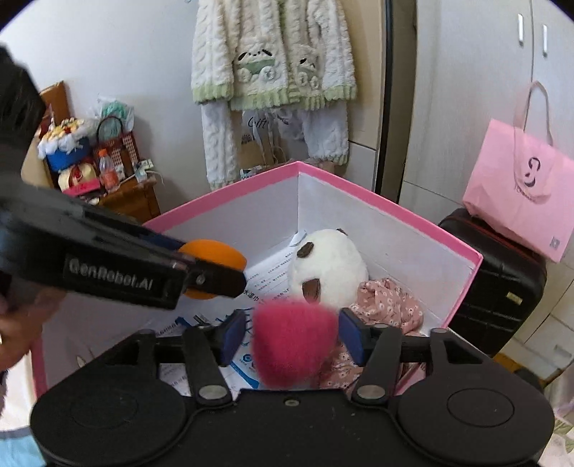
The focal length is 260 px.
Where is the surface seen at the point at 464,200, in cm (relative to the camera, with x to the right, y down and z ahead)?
(43.6, -13.4, 56.3)

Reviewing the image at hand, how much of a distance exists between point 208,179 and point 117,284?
897 millimetres

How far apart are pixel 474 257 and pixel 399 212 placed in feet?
0.235

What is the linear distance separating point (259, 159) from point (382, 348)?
139.1cm

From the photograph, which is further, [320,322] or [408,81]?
[408,81]

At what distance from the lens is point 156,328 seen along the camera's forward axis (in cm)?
23.8

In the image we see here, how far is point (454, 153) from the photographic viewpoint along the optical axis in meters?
0.647

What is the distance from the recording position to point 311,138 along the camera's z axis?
3.361 feet

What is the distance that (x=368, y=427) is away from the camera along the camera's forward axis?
44mm

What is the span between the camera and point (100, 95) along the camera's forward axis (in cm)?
83.5

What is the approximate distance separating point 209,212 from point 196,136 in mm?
1271

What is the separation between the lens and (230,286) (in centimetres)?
14.0

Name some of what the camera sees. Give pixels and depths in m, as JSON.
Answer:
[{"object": "blurred magenta fluffy ball", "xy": [294, 345], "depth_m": 0.124}, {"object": "black suitcase", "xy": [499, 280], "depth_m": 0.502}]

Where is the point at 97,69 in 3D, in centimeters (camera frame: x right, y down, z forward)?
(-87.3, -83.6, 75.0)

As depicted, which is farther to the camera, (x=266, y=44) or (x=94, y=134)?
(x=94, y=134)

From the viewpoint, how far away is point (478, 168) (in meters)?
0.523

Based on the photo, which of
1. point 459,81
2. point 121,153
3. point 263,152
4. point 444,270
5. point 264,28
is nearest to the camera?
point 444,270

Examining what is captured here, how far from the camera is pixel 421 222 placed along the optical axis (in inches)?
7.52
